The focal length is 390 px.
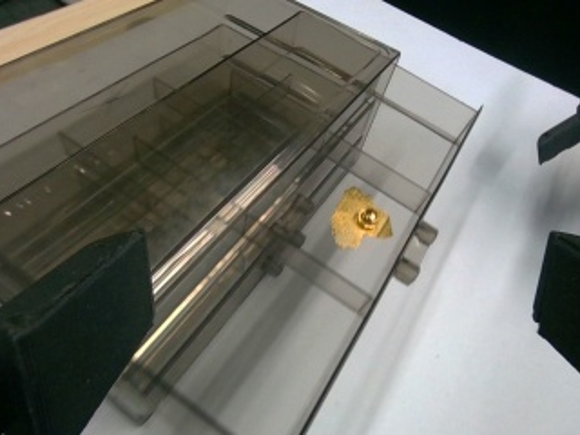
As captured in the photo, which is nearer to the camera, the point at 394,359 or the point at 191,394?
the point at 191,394

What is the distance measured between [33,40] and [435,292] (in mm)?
401

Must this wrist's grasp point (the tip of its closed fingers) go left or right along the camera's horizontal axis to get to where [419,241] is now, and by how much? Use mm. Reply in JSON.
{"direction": "right", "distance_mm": 46}

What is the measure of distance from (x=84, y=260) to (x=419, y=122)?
0.228 metres

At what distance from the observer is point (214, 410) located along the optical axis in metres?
0.210

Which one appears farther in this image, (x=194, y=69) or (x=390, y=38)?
(x=390, y=38)

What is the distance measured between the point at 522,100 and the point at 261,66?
1.084 feet

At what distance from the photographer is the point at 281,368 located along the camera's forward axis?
8.94 inches

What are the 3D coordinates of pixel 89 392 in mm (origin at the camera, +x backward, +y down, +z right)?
(-70, 31, -35)

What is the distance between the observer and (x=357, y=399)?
0.224 meters

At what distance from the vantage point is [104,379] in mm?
74

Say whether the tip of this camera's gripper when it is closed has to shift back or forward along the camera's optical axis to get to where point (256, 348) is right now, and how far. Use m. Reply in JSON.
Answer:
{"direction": "forward", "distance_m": 0.118}

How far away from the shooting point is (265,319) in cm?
24.2

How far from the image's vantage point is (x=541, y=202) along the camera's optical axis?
1.112ft

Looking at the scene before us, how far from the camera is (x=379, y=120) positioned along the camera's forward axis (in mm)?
274

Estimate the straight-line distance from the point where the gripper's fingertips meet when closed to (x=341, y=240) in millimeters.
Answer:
80

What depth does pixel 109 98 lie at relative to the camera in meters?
0.238

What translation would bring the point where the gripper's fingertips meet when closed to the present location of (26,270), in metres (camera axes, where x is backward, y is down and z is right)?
(-0.015, 0.009, -0.099)

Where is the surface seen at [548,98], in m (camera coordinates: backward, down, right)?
(-0.433, -0.136, 0.295)

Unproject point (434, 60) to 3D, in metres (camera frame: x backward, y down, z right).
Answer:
(-0.437, -0.178, 0.164)

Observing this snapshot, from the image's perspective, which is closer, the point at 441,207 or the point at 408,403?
the point at 408,403

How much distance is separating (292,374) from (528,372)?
0.511 ft

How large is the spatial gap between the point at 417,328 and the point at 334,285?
0.119 meters

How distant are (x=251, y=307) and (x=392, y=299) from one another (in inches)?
3.73

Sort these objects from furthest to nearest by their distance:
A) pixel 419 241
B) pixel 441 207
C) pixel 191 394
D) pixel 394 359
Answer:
pixel 441 207 > pixel 394 359 > pixel 191 394 > pixel 419 241

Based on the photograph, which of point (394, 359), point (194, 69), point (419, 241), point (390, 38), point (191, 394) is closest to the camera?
point (419, 241)

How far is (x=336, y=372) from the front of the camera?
0.441 feet
